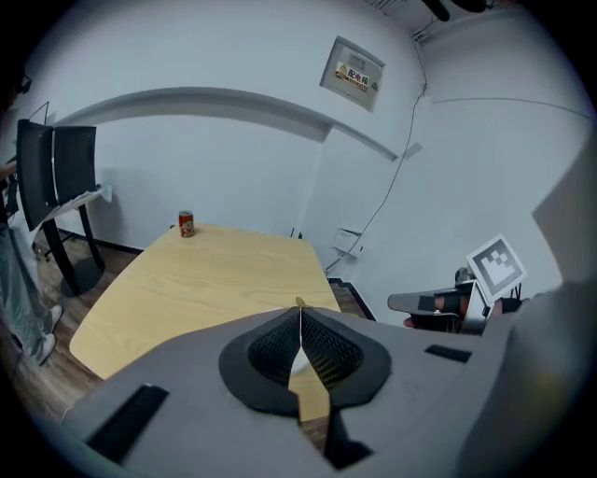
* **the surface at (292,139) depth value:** 92.0cm
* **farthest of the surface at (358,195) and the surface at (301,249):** The surface at (358,195)
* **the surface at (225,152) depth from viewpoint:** 84.9cm
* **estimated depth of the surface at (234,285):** 33.0cm
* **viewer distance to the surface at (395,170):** 110.1cm
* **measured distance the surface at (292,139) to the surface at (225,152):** 49.8cm
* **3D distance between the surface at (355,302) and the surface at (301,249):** 121.7cm
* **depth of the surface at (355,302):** 141.4cm
